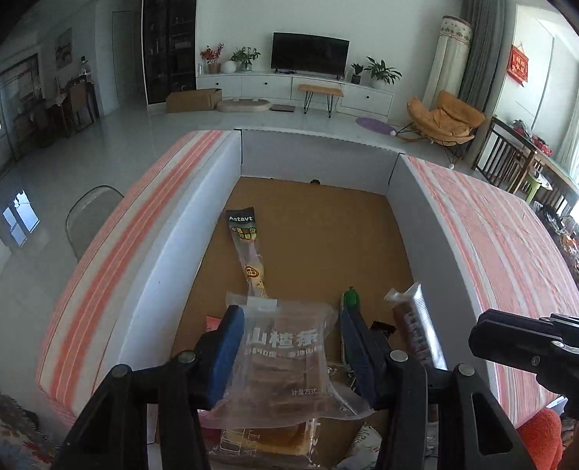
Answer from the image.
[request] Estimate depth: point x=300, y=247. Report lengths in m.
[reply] 0.316 m.
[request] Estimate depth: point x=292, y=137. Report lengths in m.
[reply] 0.380 m.
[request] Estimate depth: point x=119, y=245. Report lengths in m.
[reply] 0.279 m.
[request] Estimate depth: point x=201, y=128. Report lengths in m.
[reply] 1.995 m.
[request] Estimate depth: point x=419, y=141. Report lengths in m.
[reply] 2.175 m.
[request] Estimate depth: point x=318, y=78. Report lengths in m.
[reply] 2.256 m.
